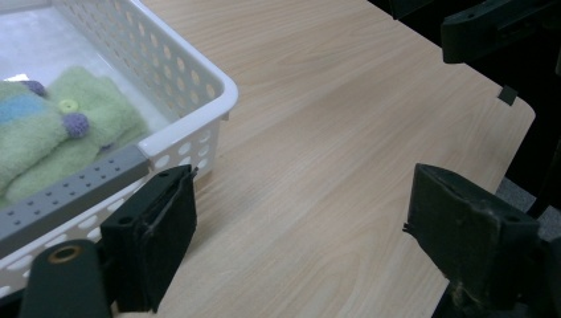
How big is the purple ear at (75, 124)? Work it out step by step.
True size: about 1.5 cm
Endpoints: (73, 113), (79, 137)
Size in the image = sqrt((79 - 73)^2 + (137 - 113)^2) = 25 px
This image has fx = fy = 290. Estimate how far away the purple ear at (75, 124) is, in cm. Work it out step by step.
Depth = focal length * true size / size in the image = 290 * 1.5 / 25 = 17.4 cm
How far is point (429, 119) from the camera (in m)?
0.332
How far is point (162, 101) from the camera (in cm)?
22.9
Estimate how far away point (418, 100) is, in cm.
35.0
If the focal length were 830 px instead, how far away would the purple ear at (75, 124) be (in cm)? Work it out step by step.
Depth = focal length * true size / size in the image = 830 * 1.5 / 25 = 49.8 cm
